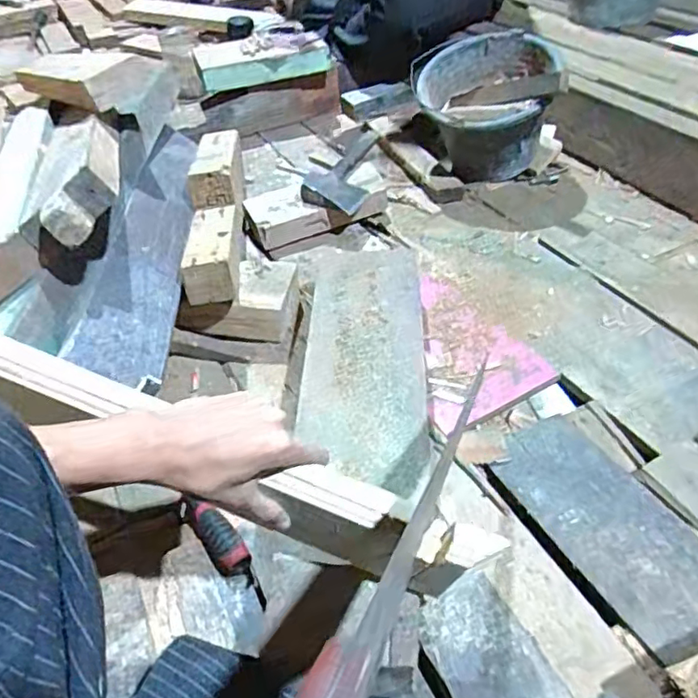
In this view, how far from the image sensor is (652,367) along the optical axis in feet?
2.59

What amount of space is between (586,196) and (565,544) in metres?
0.66

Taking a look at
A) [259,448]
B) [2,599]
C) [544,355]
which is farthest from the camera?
[544,355]

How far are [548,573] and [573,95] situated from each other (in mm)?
887

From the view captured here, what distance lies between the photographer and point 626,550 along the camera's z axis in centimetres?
62.9

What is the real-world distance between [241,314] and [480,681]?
53.1 cm

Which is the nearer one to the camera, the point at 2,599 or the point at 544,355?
the point at 2,599

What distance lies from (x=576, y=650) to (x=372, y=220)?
74.0cm

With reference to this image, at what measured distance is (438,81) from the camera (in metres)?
1.09

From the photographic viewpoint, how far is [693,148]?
99.9 centimetres

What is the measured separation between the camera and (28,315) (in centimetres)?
62.7

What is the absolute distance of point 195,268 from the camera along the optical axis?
78.2cm

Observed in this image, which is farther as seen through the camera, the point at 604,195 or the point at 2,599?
the point at 604,195

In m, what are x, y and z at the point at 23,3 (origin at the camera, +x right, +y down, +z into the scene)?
(-1.053, -1.119, 1.982)

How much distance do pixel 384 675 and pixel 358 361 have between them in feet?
1.12

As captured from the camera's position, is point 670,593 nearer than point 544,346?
Yes

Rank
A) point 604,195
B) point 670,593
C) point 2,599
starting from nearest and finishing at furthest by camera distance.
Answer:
point 2,599
point 670,593
point 604,195

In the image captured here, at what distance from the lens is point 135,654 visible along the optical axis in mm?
586

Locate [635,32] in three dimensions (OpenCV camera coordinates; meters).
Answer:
(0.640, -0.707, 1.368)

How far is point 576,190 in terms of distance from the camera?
42.66 inches

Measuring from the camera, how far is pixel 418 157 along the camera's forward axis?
45.31 inches

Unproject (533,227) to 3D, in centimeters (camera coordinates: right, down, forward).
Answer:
(31.1, -20.5, 103.1)

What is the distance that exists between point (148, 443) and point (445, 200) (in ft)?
2.75
